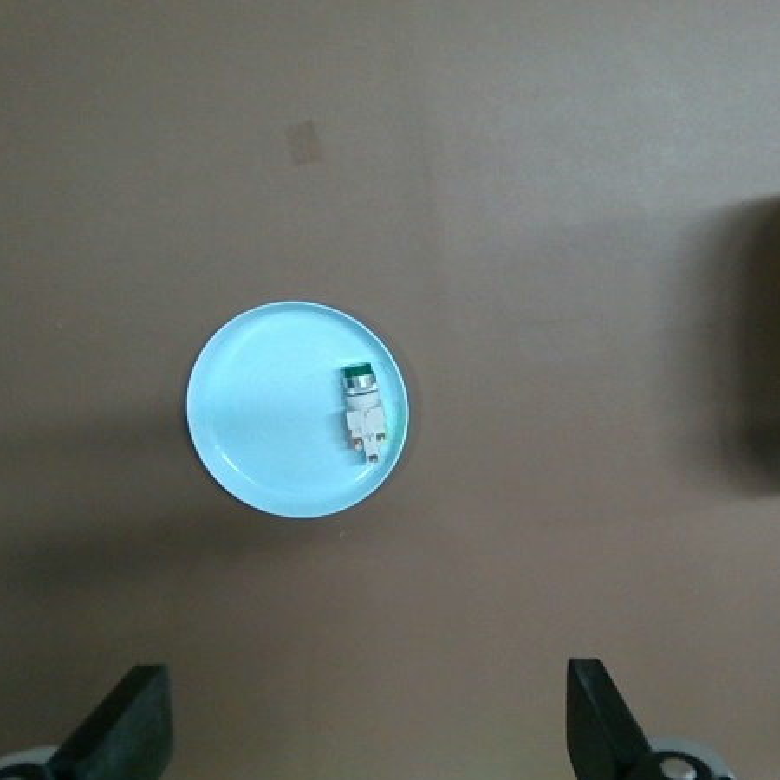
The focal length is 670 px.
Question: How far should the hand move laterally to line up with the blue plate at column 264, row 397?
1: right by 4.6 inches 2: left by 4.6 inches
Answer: 2

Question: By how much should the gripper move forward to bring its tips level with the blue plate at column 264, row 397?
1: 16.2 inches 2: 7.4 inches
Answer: 1

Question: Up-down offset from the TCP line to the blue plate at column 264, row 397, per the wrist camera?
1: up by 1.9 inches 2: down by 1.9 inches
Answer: 1

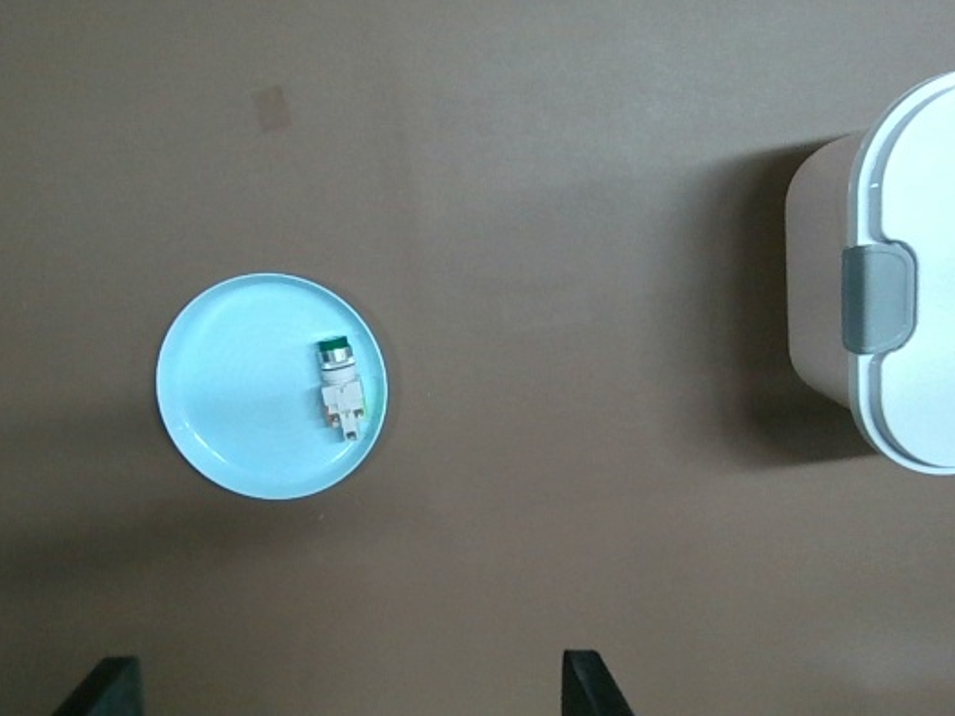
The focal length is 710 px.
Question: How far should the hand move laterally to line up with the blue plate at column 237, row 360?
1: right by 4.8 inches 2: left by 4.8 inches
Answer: 2

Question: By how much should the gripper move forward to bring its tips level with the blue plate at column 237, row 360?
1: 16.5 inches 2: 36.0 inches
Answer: 1

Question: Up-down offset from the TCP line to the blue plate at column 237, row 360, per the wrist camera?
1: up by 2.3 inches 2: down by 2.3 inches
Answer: 1

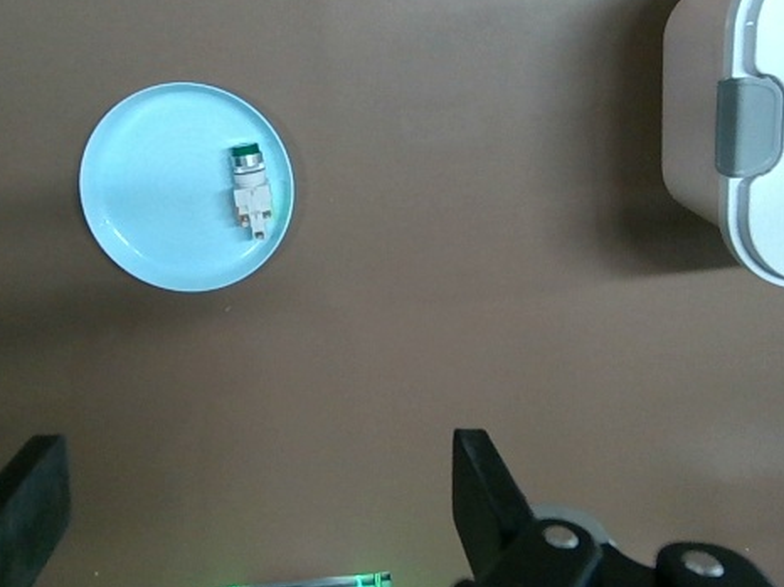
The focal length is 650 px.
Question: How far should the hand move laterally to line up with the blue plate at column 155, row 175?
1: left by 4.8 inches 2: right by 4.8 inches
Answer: 1

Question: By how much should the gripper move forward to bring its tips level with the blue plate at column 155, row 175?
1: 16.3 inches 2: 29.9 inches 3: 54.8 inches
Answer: 1

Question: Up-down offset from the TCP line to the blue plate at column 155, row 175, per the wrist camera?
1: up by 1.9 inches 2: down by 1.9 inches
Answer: 1

